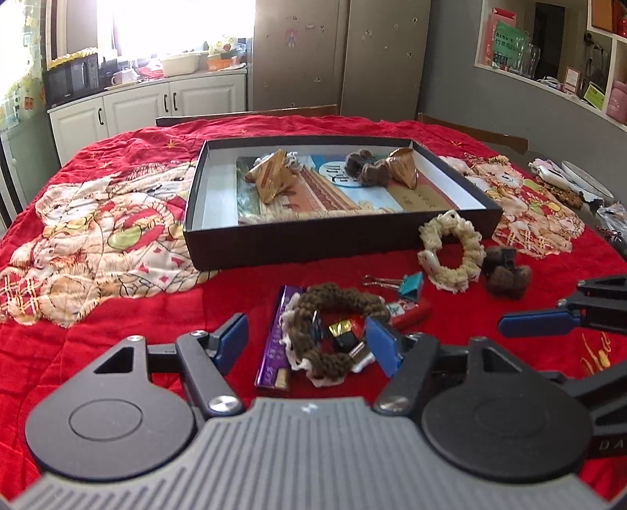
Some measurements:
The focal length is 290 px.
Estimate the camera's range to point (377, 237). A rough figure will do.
Around 25 centimeters.
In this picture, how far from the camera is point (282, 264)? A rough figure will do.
Around 24 centimeters.
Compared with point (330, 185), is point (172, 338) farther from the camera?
No.
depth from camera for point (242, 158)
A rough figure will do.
Around 38 centimeters.
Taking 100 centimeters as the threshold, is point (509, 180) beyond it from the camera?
No.
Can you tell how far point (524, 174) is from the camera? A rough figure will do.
Around 47 centimeters.
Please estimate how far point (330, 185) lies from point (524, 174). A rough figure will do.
Around 45 centimeters.
